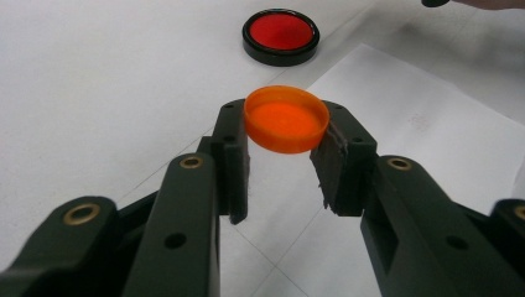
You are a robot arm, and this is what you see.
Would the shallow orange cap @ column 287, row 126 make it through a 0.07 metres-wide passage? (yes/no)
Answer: Yes.
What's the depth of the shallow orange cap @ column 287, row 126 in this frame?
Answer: 0.105 metres from the camera.
